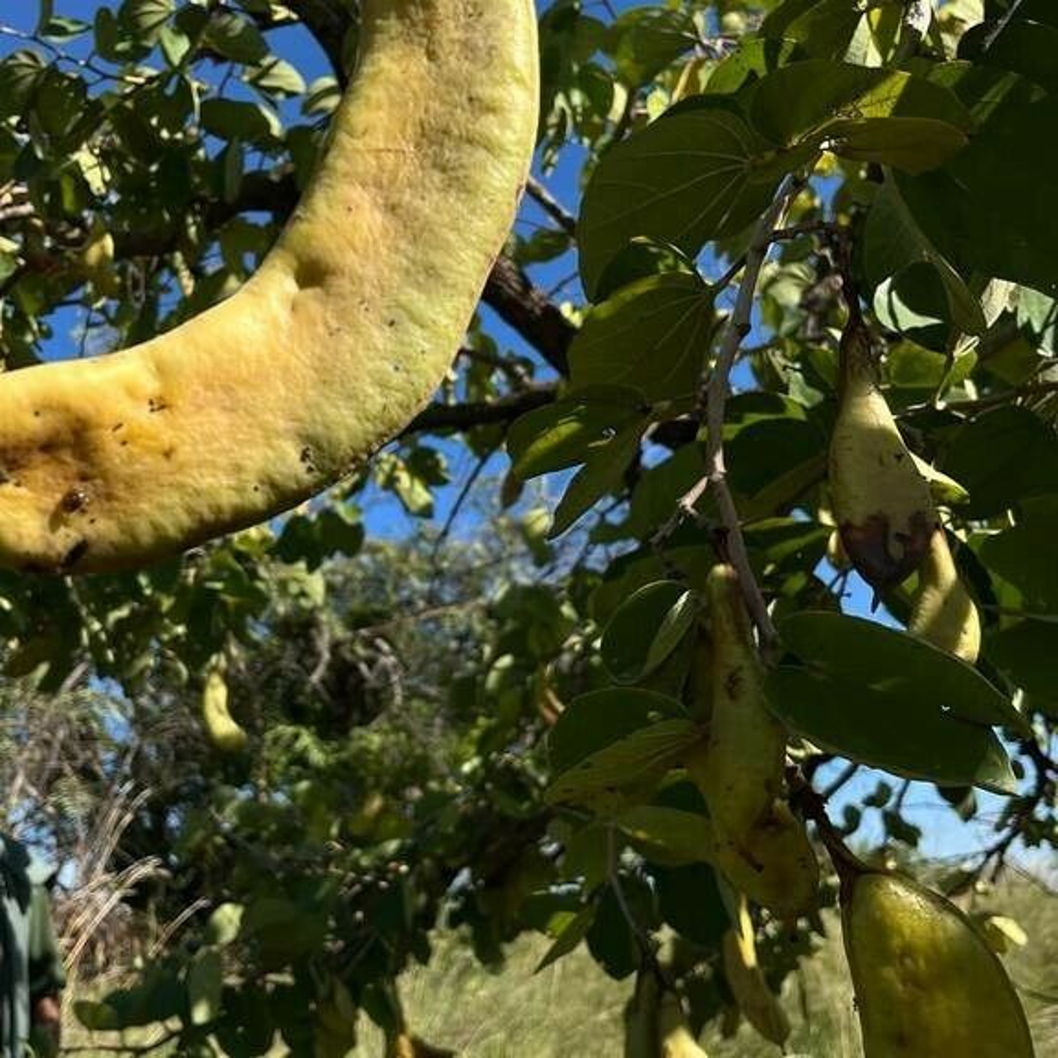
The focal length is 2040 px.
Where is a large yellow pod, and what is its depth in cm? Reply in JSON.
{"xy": [926, 976], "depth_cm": 64.3}
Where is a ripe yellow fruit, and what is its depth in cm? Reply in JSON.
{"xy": [748, 768], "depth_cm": 69.6}
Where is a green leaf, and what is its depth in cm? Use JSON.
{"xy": [889, 730], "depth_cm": 71.8}
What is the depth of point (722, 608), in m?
0.750
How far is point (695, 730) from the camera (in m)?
0.752
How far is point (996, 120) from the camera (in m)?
0.792
